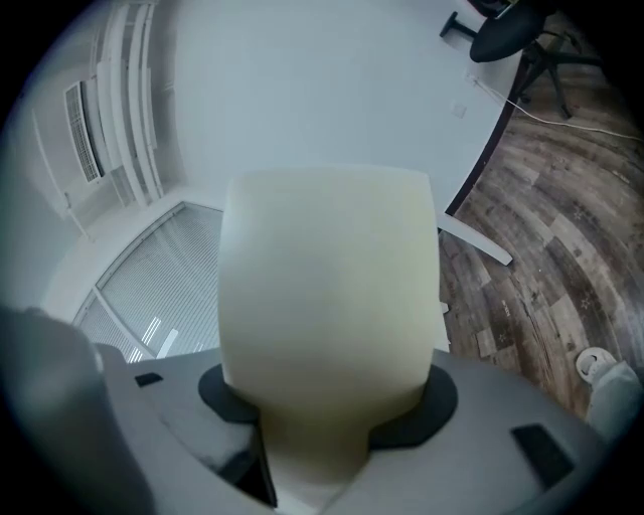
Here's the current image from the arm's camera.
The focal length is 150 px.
[request] Tell me the distance between the point at (196, 327) and the board at pixel (328, 292). Give it in mm.
[reply] About 866 millimeters.
[request] Along the viewing direction, how far away is the point at (440, 166), in mm?
[reply] About 761 millimeters.
[request] Need depth of the board at pixel (328, 292) from the camera. Give it in mm.
[reply] About 57 millimeters.
[request] How far does the point at (417, 243) lie from the point of view of this shot, in mm?
[reply] About 57 millimeters.
[request] Judge whether the point at (448, 255) lies more than 2000 millimeters away from the camera. Reply YES or NO.
[reply] NO.
[request] depth of the point at (196, 327)
Give it in mm.
[reply] About 574 millimeters.
[request] What's the camera's distance to the point at (316, 351), in mm?
[reply] About 57 millimeters.
[request] Find the depth of the point at (413, 333). Give it in mm.
[reply] About 56 millimeters.
